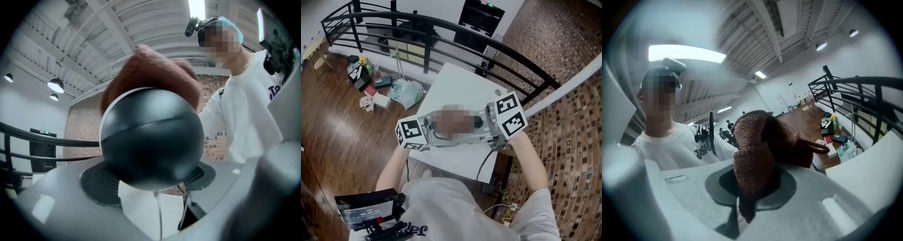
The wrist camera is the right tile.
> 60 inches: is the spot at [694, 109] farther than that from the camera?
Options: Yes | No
Yes
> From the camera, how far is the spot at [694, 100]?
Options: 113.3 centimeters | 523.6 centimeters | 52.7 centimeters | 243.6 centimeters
243.6 centimeters
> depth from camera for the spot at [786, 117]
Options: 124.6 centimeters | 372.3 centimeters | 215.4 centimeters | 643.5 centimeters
372.3 centimeters
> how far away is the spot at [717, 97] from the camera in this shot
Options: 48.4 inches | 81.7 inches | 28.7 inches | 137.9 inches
137.9 inches
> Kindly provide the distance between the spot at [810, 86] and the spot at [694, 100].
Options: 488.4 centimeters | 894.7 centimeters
488.4 centimeters
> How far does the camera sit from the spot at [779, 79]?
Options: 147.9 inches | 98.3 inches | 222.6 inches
147.9 inches
